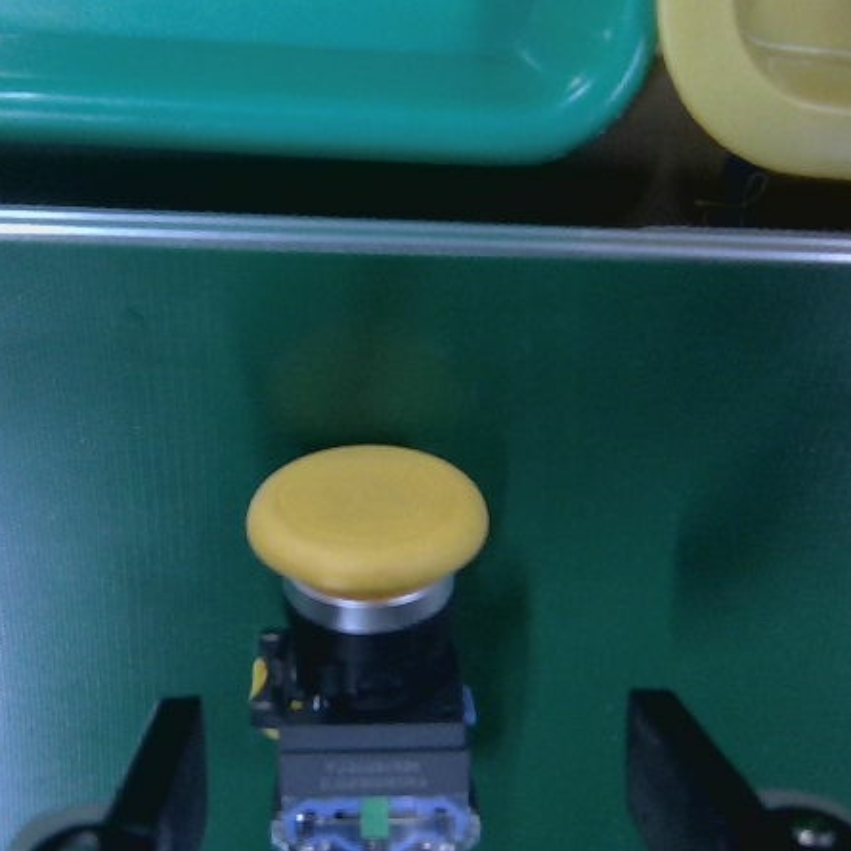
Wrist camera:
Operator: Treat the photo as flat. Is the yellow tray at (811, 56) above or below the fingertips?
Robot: Above
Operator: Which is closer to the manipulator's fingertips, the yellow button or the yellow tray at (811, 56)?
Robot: The yellow button
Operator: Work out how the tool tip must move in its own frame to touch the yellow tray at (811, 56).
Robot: Right 9.1 cm; up 13.1 cm; forward 5.1 cm
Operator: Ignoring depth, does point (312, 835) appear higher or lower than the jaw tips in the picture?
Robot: Lower
